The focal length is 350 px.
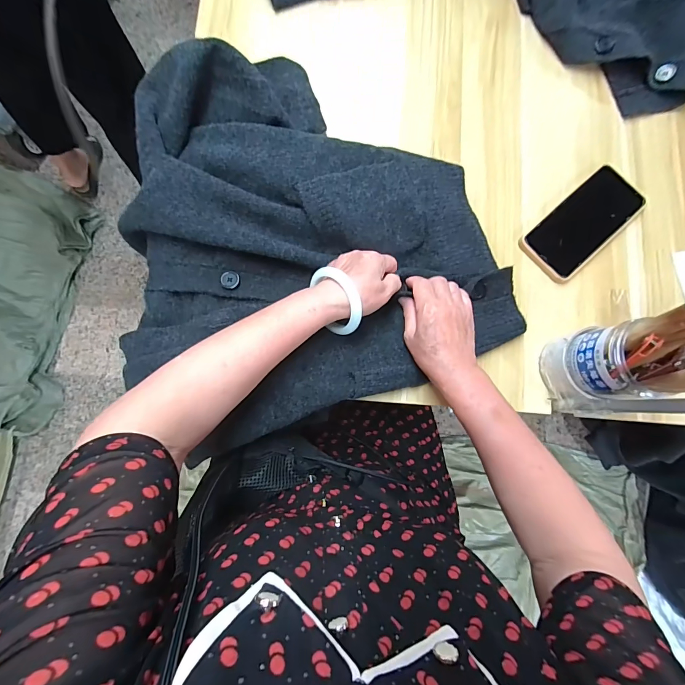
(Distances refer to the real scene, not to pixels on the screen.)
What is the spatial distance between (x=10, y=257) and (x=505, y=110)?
1473 mm

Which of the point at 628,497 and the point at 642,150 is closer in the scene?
the point at 642,150

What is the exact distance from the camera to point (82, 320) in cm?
113.6

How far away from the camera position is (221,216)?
15.76 inches

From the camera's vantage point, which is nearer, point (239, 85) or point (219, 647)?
point (219, 647)

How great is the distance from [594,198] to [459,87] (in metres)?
0.232

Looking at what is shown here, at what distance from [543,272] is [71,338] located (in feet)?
4.290

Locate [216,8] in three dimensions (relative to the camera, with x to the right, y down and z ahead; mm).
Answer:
(-176, -464, 493)

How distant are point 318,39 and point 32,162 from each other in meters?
1.247

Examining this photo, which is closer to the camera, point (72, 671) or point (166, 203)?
point (72, 671)

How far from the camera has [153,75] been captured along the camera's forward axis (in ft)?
1.325

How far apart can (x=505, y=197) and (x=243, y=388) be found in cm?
40.4

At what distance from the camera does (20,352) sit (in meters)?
1.066

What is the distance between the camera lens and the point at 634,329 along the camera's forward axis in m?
0.311

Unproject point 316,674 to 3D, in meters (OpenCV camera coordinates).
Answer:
(-0.011, 0.143, 0.152)

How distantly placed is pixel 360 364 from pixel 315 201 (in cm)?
18.6

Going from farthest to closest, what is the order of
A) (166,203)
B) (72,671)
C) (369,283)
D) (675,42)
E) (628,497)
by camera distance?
(628,497) > (675,42) > (166,203) > (369,283) > (72,671)

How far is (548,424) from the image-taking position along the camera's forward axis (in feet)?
3.644

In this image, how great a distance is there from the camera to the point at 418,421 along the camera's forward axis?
21.42 inches

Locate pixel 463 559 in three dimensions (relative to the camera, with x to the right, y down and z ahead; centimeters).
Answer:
(8.7, 15.5, 25.2)

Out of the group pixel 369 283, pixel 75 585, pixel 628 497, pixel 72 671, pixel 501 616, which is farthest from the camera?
pixel 628 497

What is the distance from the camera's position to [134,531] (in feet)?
0.643

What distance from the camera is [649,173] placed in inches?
18.02
